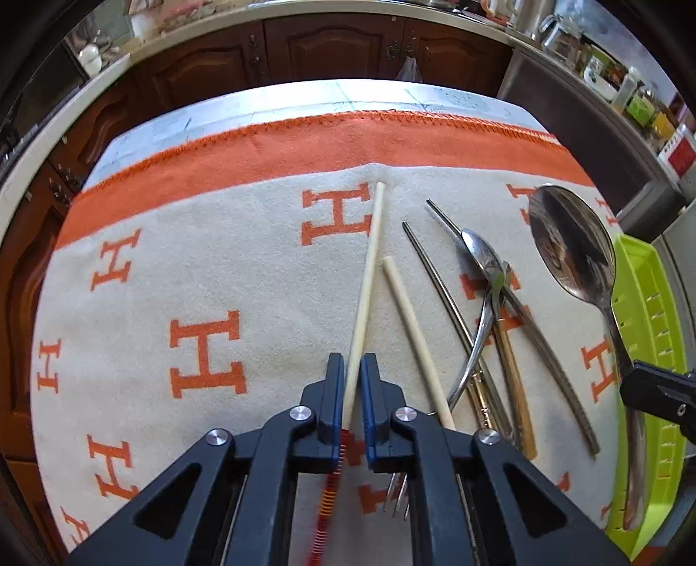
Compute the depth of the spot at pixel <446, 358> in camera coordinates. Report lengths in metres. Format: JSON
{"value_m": 0.129}

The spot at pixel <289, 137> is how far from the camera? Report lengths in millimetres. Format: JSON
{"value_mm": 194}

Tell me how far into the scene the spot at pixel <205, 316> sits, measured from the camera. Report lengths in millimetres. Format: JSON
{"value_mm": 132}

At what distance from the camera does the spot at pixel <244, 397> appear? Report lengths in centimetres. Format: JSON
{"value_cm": 11.7}

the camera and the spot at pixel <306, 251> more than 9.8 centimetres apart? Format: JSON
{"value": true}

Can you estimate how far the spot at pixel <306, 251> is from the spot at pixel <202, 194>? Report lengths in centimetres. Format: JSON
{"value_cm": 9.8}

